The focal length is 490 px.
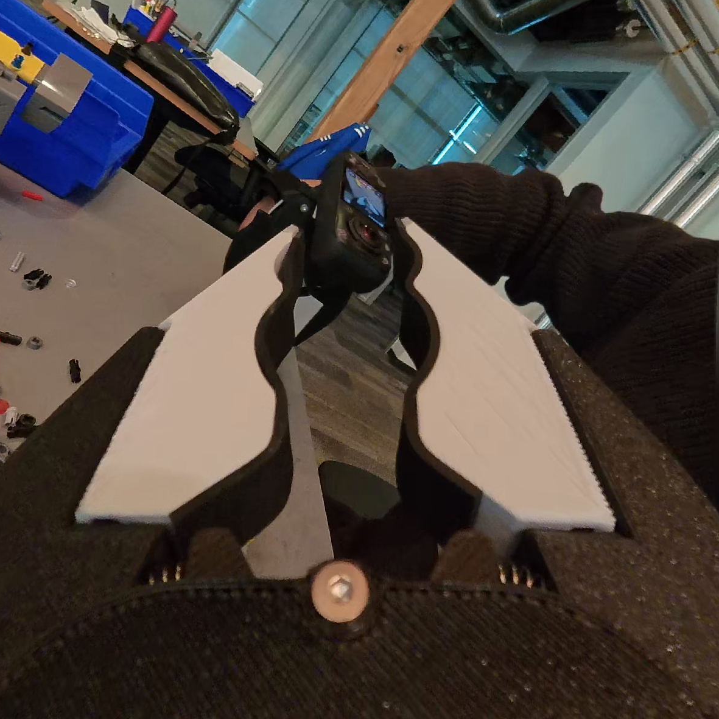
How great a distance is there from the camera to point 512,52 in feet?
12.987

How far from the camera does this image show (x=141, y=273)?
0.440 m

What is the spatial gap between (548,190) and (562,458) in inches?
18.25

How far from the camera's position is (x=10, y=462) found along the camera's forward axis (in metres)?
0.072

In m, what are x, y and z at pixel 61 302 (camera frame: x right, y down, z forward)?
(-0.208, -0.043, 0.334)

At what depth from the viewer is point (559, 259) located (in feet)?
1.527

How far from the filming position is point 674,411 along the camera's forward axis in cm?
32.1

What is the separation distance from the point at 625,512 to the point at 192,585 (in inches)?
2.12

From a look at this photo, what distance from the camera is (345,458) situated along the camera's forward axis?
2.063 meters

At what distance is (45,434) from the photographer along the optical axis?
7.5 cm

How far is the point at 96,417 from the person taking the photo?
78 mm

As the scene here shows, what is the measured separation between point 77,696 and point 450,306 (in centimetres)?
7.9

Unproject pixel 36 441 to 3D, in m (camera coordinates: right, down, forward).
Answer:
(-0.048, 0.011, 0.074)

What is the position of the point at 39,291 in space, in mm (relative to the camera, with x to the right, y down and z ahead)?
(-219, -50, 327)

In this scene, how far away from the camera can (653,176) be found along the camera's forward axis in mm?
3011

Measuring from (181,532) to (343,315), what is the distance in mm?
3530
